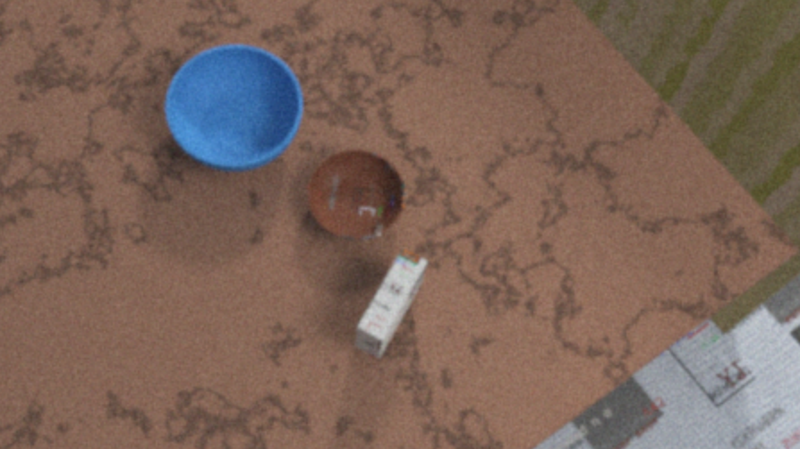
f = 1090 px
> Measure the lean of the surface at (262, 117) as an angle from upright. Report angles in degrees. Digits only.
89
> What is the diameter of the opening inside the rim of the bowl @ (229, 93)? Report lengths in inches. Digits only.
4.7
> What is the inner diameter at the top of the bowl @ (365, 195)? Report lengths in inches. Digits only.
3.4
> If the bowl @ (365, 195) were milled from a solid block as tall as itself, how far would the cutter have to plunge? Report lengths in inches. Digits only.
0.9
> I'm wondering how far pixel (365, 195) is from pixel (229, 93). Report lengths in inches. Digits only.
6.7
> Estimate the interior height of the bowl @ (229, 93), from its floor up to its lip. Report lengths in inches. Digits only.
1.7
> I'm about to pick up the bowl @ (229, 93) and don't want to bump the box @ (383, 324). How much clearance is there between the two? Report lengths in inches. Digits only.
5.8
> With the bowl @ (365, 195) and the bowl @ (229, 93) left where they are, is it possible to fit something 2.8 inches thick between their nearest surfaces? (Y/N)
N
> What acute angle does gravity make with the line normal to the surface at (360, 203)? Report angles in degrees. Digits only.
0
